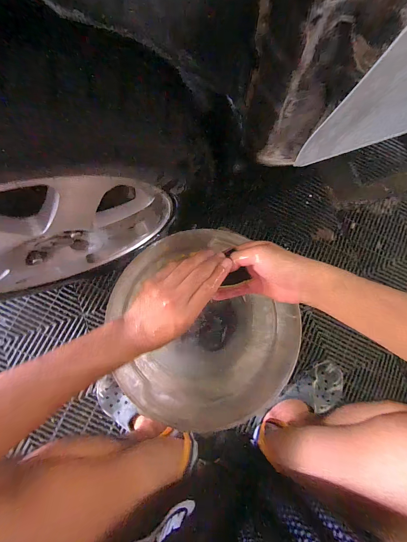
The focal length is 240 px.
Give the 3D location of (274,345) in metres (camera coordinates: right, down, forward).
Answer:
(0.135, 0.141, 0.459)

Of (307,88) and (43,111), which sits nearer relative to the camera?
(43,111)

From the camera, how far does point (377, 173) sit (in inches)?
30.64

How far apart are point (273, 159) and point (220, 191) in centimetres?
24.3

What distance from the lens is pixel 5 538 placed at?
0.736 ft

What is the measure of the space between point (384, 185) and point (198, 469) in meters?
0.923

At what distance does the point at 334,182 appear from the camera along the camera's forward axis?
76.8cm

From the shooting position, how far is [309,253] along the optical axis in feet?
2.417

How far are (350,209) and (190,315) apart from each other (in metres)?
0.711

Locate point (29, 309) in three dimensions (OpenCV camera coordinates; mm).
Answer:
(-446, 100, 625)

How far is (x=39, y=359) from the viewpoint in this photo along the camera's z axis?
26.4 centimetres

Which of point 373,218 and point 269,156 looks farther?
point 373,218

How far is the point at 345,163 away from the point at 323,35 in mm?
609

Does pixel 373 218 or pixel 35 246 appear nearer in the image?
pixel 35 246

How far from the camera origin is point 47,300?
0.633 metres

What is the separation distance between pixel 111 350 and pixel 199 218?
49.4cm

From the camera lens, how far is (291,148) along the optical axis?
47.1cm

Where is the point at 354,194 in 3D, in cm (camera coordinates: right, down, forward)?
(48.7, -24.6, 78.7)

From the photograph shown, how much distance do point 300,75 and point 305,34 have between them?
5.1 centimetres

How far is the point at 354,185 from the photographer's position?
781mm

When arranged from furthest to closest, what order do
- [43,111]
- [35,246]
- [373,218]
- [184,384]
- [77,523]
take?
[373,218] → [184,384] → [35,246] → [77,523] → [43,111]

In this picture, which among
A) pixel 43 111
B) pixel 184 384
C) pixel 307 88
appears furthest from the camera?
pixel 184 384

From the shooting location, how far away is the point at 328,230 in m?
0.749
